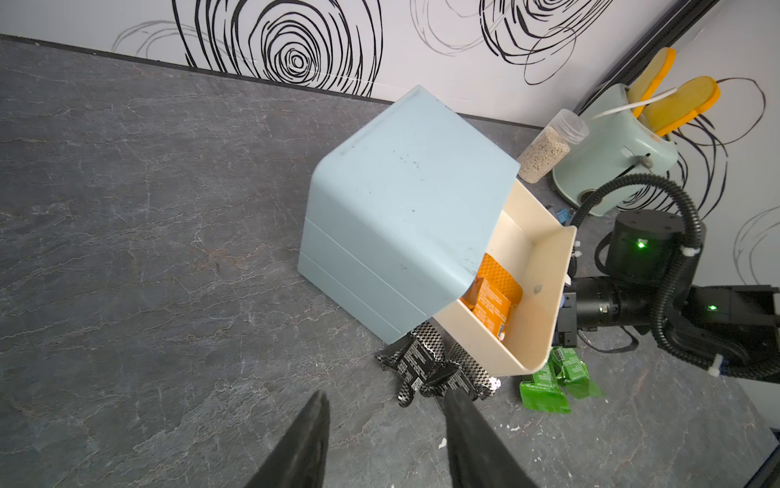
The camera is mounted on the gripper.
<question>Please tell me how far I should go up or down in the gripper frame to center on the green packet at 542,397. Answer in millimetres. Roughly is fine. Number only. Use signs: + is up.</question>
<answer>-221</answer>
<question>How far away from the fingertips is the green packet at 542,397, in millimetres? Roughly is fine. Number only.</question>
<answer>334</answer>
